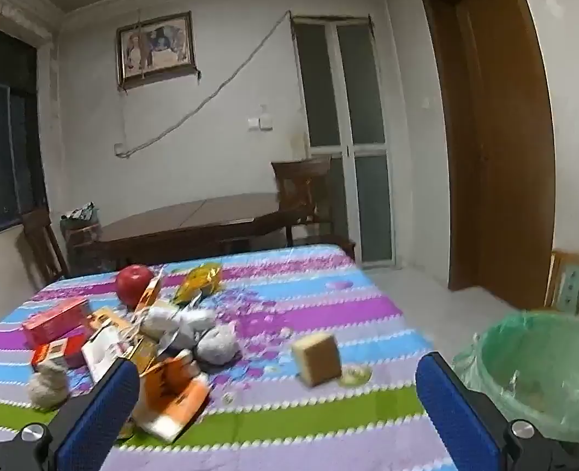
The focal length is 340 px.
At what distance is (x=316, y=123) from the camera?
2397mm

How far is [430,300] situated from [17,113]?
310.8cm

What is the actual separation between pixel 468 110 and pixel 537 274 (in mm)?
1066

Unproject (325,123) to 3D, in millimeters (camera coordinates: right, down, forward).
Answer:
(272, -836, 2407)

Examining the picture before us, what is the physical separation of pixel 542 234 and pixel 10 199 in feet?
10.05

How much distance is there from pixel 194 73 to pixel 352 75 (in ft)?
3.85

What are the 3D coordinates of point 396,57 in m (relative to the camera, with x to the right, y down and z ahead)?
(0.846, -1.420, 2.299)

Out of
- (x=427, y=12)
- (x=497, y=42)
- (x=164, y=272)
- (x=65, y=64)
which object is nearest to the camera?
(x=164, y=272)

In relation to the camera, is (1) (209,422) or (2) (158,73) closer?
(1) (209,422)

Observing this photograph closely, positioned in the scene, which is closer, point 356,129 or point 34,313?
point 34,313

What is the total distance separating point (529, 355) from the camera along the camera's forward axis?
0.35m

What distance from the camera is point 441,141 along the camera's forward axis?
1.98m

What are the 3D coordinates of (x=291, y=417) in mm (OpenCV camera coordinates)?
(3, 167, 279)

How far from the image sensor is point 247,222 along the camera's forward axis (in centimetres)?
125.6

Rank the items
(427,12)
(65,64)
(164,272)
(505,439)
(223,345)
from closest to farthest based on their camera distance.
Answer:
(505,439) → (223,345) → (164,272) → (427,12) → (65,64)

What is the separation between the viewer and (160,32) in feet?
6.68

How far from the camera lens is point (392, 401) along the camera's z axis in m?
0.28

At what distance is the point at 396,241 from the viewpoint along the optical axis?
8.481ft

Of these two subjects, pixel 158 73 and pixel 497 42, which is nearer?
pixel 497 42

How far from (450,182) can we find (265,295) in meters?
1.79

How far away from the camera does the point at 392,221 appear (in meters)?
2.56

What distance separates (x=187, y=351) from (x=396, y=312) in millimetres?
293

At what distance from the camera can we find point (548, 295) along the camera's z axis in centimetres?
111.2
